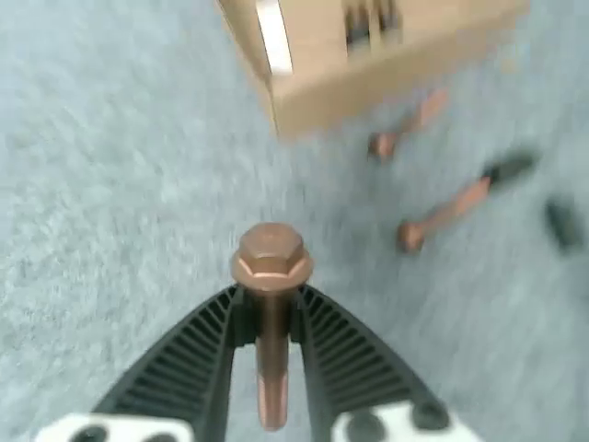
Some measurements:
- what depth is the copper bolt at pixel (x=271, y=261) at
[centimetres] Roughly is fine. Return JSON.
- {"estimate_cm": 11}
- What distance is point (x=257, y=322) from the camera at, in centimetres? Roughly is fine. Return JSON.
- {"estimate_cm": 12}
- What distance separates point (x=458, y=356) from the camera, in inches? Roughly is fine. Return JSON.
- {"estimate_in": 11}
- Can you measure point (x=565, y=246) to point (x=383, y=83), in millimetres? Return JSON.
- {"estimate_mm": 168}
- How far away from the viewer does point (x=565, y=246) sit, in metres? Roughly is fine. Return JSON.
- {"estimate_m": 0.29}
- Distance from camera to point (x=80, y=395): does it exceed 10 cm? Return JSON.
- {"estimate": true}
